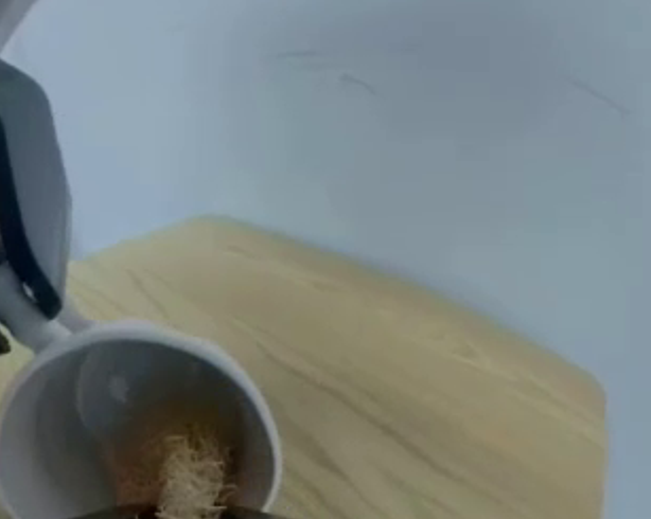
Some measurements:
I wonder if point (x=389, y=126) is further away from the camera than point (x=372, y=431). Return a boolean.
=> true
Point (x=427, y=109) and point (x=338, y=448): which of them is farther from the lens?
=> point (x=427, y=109)
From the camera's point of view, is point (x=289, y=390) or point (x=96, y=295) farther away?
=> point (x=96, y=295)
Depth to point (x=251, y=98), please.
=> 0.446 m
